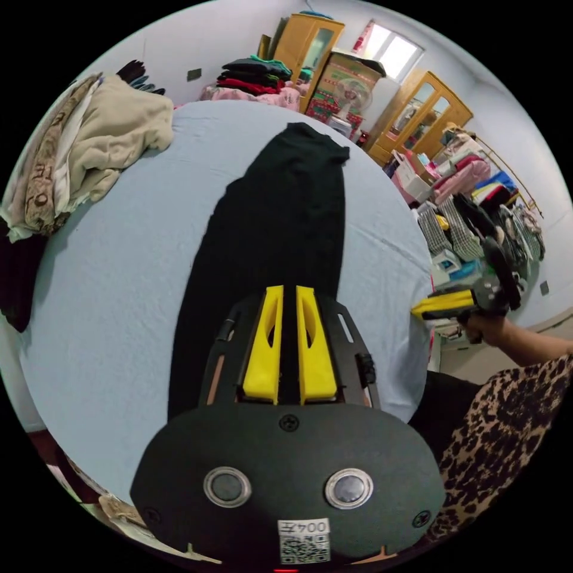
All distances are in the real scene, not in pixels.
Q1. Distance from the spot at pixel [306, 143] to the spot at pixel [176, 190]?
A1. 44.9 cm

Q2. Distance from the spot at pixel [394, 163] to the spot at pixel [271, 228]?
A2. 373.3 cm

Q3. Distance from the spot at pixel [160, 264] to the spot at pixel [422, 194]?
A3. 326.6 cm

Q4. camera to the spot at pixel [420, 181] distance pls
A4. 175.8 cm

Q5. The spot at pixel [422, 194] farther than the spot at pixel [271, 228] by?
A5. 160.5 cm

Q6. Report the depth value at the spot at pixel [176, 190].
A6. 30.2 cm

Q7. What's the front-to-back distance from the spot at pixel [160, 264] to the spot at pixel [306, 143], relative to the camera?
A7. 19.1 cm

